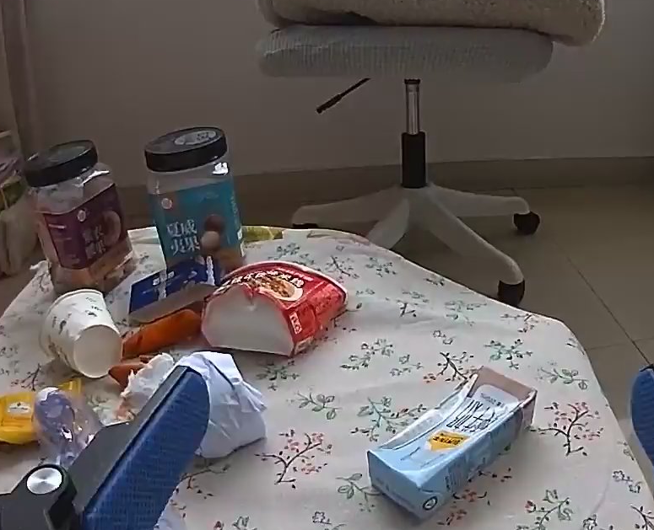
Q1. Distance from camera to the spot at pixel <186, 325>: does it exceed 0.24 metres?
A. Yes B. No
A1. A

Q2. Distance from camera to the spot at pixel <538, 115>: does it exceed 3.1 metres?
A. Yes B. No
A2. B

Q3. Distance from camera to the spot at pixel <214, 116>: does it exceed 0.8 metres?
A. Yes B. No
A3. A

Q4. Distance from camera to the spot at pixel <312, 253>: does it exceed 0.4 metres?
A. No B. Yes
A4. B

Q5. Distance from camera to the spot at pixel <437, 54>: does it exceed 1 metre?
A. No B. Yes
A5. A

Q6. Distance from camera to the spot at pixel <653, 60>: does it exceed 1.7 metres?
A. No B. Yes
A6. A

